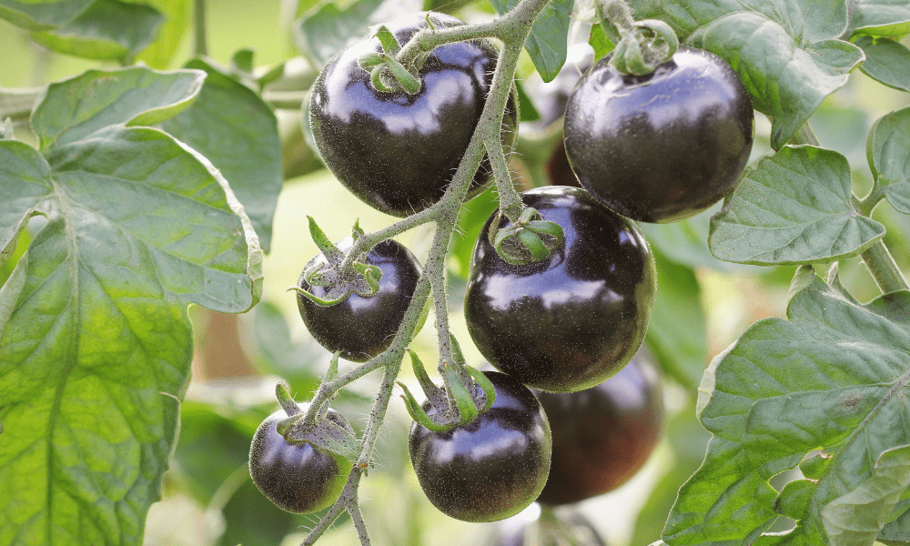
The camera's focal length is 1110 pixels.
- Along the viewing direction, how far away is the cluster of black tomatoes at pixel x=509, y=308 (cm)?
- 23.6 centimeters
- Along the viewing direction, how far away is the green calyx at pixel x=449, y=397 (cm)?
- 23.0 centimeters
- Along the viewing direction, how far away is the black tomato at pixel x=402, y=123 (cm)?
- 23.5 centimeters
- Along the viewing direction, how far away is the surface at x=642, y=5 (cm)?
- 24.0 centimeters
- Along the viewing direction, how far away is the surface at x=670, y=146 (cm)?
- 21.6 centimeters
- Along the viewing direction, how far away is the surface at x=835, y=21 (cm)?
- 24.5 centimeters
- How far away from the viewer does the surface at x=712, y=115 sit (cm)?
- 21.6 centimeters
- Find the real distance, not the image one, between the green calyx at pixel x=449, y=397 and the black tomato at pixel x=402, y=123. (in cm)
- 5.8 centimeters
